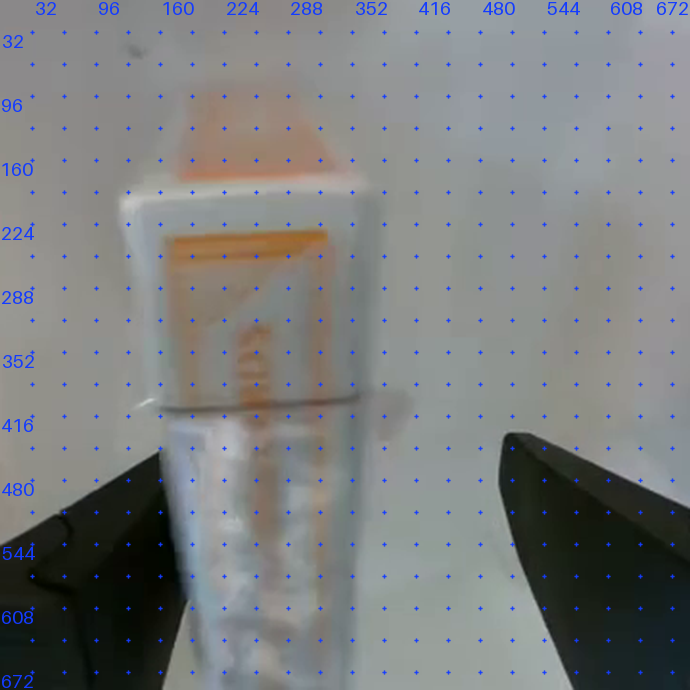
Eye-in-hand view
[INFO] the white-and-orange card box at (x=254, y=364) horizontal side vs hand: left
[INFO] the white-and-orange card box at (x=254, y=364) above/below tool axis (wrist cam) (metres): 0.030 up
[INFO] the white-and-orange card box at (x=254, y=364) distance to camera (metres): 0.071
